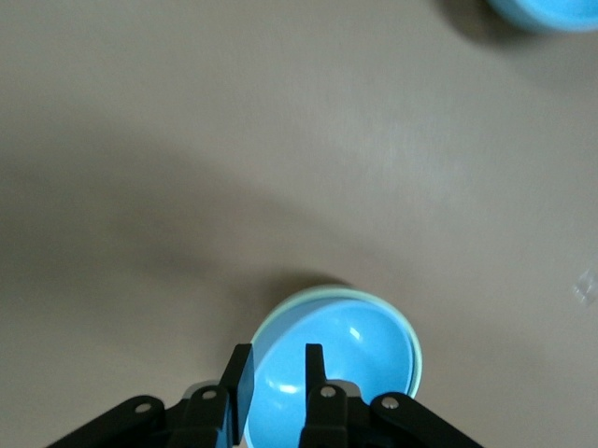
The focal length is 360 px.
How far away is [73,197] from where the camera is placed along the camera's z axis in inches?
10.90

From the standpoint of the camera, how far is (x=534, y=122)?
11.47 inches

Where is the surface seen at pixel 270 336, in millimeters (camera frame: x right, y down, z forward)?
(-20, 70, 234)

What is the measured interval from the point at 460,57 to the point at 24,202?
0.352 metres

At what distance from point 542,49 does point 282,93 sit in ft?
0.672

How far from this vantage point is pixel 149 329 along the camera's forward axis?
306 millimetres

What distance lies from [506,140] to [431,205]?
0.263 feet

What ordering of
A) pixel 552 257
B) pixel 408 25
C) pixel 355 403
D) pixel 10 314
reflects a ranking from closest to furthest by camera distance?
1. pixel 355 403
2. pixel 408 25
3. pixel 10 314
4. pixel 552 257

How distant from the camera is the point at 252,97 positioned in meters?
0.271

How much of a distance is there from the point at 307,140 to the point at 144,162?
0.126 meters

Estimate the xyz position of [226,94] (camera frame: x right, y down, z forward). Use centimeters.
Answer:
(-5.6, -9.9, 26.9)

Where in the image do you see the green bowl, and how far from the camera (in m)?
(270, 322), 0.250 m

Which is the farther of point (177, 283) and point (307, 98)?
point (177, 283)

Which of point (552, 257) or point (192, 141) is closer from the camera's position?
point (192, 141)

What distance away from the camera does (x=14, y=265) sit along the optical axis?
0.935ft

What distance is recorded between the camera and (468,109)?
0.285m

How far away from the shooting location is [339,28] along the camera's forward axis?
0.265 m

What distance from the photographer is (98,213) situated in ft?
0.922
